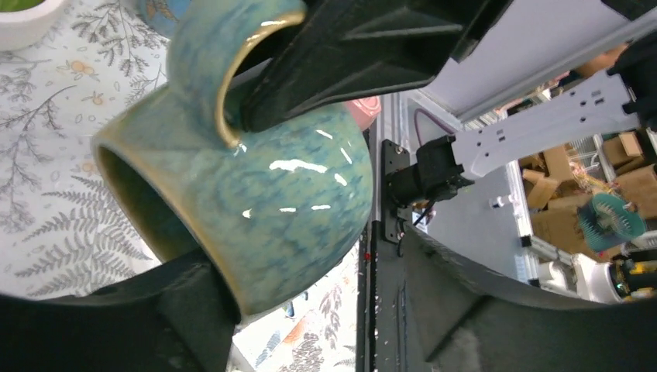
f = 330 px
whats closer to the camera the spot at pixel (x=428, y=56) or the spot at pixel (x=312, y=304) The spot at pixel (x=428, y=56) is in front.
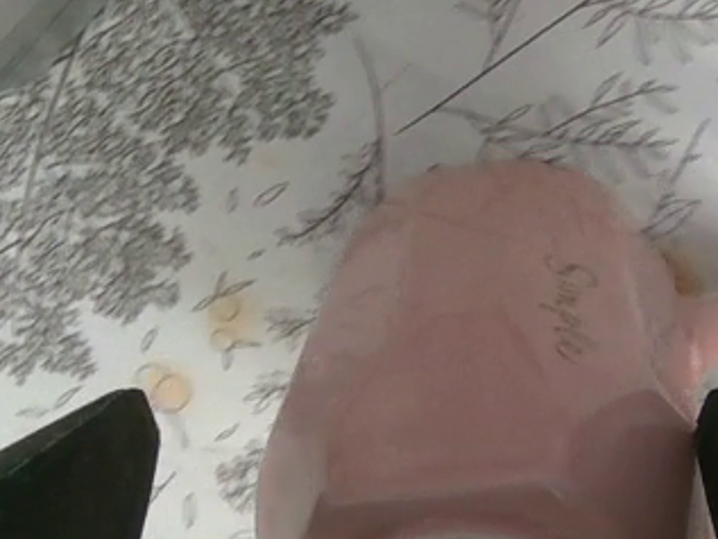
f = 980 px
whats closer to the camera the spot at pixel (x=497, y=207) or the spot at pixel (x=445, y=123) The spot at pixel (x=497, y=207) is in front.
